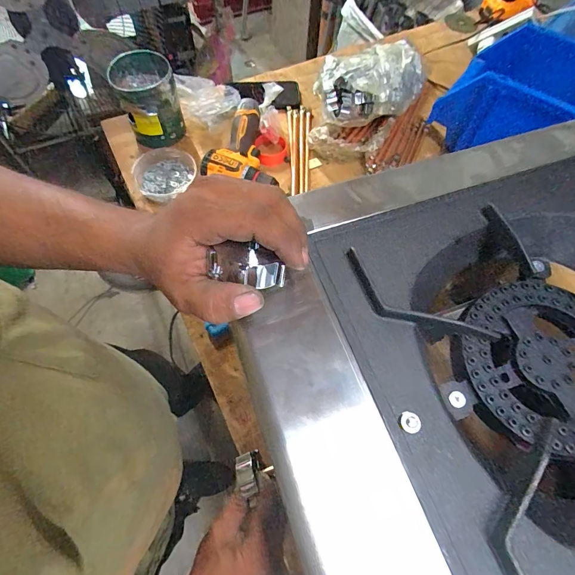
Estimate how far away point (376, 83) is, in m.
0.62
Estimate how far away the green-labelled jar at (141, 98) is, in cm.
67.6
